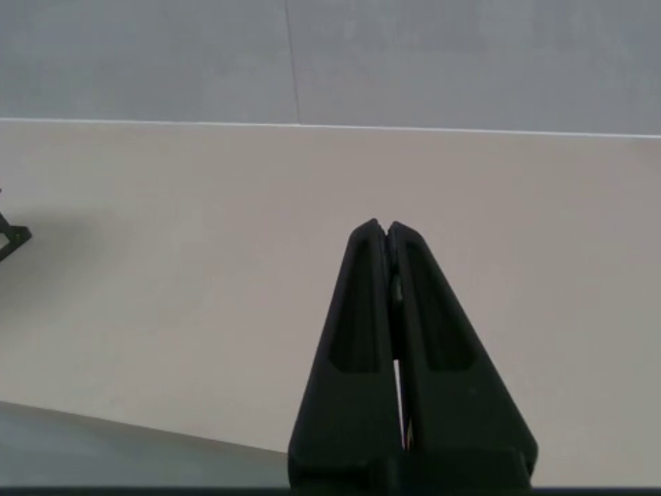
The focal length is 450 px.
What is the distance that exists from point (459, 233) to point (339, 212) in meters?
0.142

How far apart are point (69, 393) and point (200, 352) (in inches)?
4.14

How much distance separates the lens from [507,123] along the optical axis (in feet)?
2.403

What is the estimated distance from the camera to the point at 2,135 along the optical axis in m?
0.819

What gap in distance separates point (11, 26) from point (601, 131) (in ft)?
3.461

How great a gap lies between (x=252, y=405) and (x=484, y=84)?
0.614 meters

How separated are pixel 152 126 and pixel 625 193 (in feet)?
2.420

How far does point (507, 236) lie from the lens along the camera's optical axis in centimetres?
47.9

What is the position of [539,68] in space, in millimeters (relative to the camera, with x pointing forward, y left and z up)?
(678, -324, 279)

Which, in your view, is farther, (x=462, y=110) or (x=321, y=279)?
(x=462, y=110)

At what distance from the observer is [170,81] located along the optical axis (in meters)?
0.838

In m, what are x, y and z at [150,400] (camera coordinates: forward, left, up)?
(0.359, 0.141, -0.120)

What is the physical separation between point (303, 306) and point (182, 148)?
413 millimetres

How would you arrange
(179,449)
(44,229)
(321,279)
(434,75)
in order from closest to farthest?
(179,449) < (321,279) < (44,229) < (434,75)

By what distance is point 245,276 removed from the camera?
18.19 inches

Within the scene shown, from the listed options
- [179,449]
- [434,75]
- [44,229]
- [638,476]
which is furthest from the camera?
[434,75]

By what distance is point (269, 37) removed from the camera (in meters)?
0.747

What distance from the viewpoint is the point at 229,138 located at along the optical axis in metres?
0.726

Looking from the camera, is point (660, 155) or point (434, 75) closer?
point (660, 155)

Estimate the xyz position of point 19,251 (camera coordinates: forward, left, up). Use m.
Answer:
(0.533, 0.358, -0.004)

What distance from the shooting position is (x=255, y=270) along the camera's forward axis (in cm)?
46.7

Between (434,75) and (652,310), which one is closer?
(652,310)

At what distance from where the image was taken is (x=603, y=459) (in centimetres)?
29.0
